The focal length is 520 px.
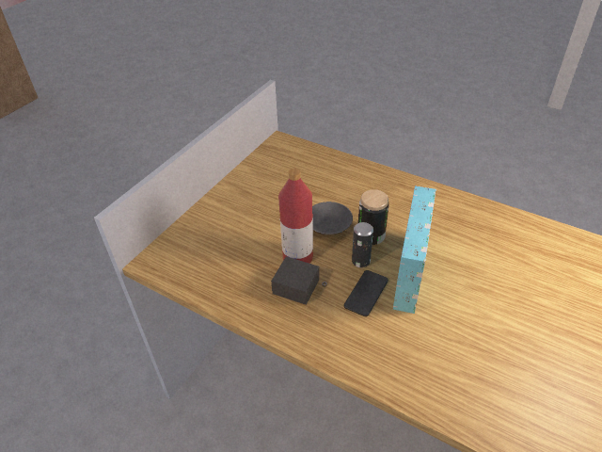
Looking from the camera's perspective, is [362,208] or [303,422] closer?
[362,208]

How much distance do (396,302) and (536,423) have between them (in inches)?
16.24

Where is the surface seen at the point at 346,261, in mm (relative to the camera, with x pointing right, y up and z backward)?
(131, -101, -1506)

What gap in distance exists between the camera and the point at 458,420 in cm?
115.6

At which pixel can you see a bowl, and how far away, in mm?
(330,217), 1633 mm

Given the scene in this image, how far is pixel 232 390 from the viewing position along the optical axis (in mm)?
2031

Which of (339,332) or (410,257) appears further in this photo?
(339,332)

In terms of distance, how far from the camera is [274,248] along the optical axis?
1551 millimetres

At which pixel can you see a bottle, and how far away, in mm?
(296, 218), 1359 mm

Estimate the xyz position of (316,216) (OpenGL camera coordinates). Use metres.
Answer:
(0.048, 0.031, -1.633)

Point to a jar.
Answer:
(374, 213)

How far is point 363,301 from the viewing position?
138.9 cm

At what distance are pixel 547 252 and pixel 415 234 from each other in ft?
1.590

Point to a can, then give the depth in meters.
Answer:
[362,244], 1.416 meters

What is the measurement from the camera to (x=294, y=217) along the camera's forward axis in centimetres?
135.7

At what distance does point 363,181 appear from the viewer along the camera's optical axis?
69.54 inches

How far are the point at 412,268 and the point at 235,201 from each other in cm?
68.2

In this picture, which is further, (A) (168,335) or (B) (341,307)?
(A) (168,335)

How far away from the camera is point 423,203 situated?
1.374m

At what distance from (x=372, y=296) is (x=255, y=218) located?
46.4 cm

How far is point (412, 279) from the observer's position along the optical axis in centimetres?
128.0
